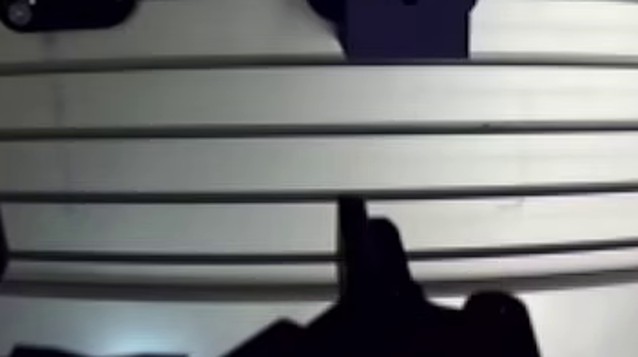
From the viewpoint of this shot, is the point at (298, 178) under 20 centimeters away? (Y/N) N.
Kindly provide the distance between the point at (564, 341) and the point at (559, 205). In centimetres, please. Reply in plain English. Between the point at (564, 341) and the point at (559, 205), the distance is 12.3 centimeters.
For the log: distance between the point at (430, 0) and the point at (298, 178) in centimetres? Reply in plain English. From the point at (430, 0) to the point at (298, 178) it is 17.1 centimeters.
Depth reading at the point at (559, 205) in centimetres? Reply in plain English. The point at (559, 205) appears at a camera distance of 51.9 centimeters.
